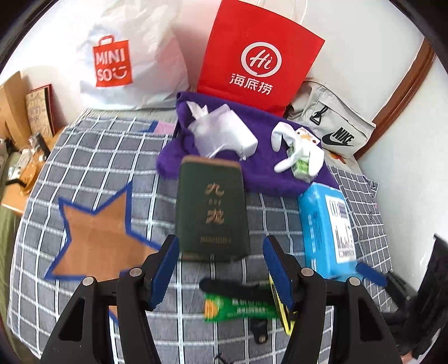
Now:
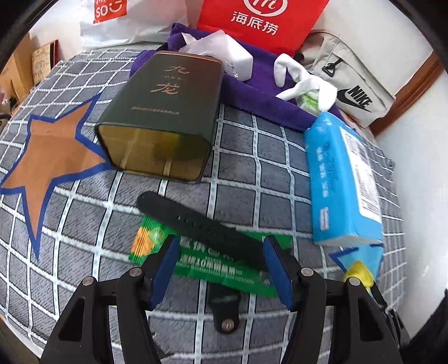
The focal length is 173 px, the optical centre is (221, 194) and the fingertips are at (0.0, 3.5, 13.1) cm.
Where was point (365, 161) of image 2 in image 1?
[344, 217]
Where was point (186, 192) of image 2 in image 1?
[228, 270]
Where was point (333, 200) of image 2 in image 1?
[319, 255]
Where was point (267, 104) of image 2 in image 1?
[271, 187]
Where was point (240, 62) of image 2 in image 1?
[248, 147]
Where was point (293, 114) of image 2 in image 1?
[290, 189]
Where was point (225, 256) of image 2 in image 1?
[257, 302]
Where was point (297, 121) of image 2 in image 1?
[293, 192]
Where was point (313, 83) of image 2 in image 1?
[305, 151]
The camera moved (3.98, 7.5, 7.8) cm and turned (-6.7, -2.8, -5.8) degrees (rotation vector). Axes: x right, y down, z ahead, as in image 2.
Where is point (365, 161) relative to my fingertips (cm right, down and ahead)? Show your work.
Same point in image 1: (344, 217)
Lens distortion: too large to triangulate
Depth by eye ≈ 15.9 cm
Right of the camera ≈ 18.3 cm
Down from the camera ≈ -4.2 cm
From the fingertips = (right, down, depth) - fingertips = (18.3, -4.2, 15.9) - (0.0, 3.5, 13.1) = (18.3, -7.7, 2.8) cm
Between the fingers? no
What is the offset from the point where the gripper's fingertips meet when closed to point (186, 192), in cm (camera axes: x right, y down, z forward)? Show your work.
Same point in image 1: (228, 270)
Lens distortion: too large to triangulate
Depth by eye ≈ 14.2 cm
Right of the camera = (x - centre x) · depth / focal length = (186 - 221) · 14.2 / 173 = -2.9 cm
Down from the camera = (y - centre y) · depth / focal length = (192 - 194) · 14.2 / 173 = -0.2 cm
From the fingertips = (right, down, depth) - fingertips = (-2.9, -0.2, 14.2) - (0.0, 3.5, 13.1) = (-2.9, -3.7, 1.1) cm
Between the fingers? no
